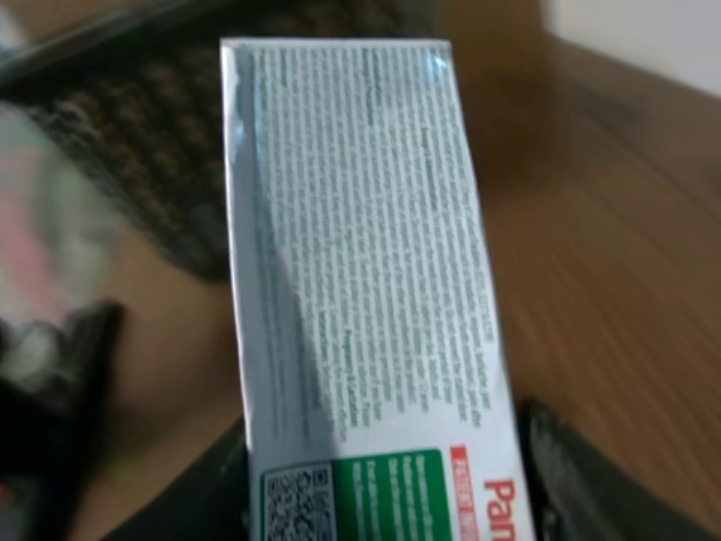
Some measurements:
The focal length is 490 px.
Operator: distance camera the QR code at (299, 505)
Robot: About 7.7 cm
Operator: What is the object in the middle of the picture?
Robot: It is a white box covered in small printed text, which looks like medicine packaging.
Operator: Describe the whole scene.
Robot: A tall white box with dense lines of sideways print is held up close to the camera, with a green panel and red lettering near its bottom. Dark gripper parts show on either side of its lower end. Behind it are a brown wood-like surface and a dark, basket-like object, both out of focus.
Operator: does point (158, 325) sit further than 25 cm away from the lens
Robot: Yes
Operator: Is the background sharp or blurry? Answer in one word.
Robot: Blurry
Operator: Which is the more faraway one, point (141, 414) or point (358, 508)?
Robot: Point (141, 414)
